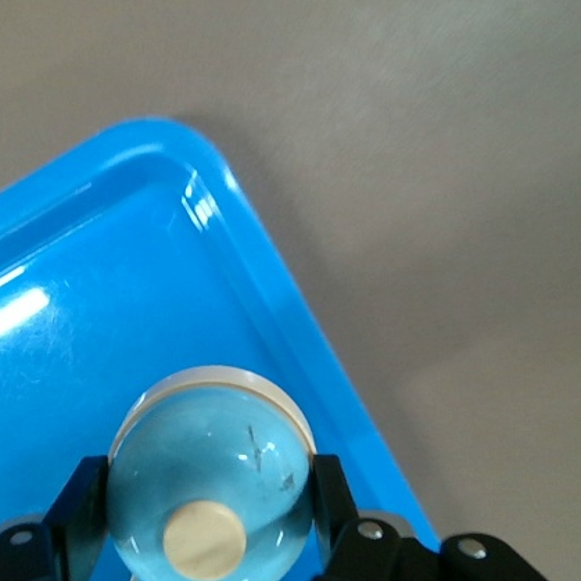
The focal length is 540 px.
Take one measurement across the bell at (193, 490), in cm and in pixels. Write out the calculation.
Actual size: about 5.3 cm
Endpoints: (106, 490), (309, 490)
Size in the image = 309 - 106 = 203 px
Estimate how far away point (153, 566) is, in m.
0.132
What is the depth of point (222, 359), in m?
0.258
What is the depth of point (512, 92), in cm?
24.3
